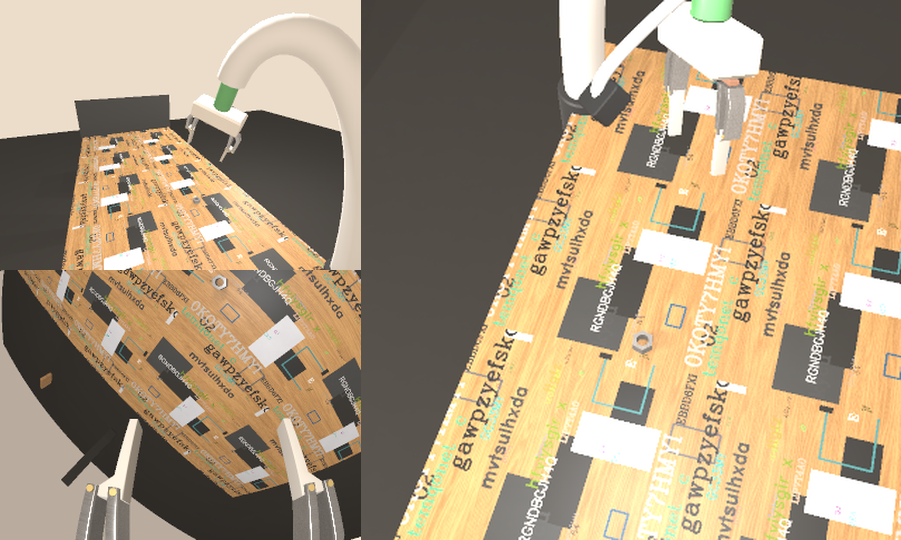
far object pixel (326, 302) vs pixel (300, 401) = Pixel (300, 401).
distance from camera to pixel (95, 407) = 251 cm.
depth separation the nut at (215, 282) to pixel (177, 418) = 24 cm.
3D dist the nut at (215, 282) to pixel (177, 418) = 36 cm.
far object pixel (158, 284) vs pixel (121, 317) = Pixel (121, 317).
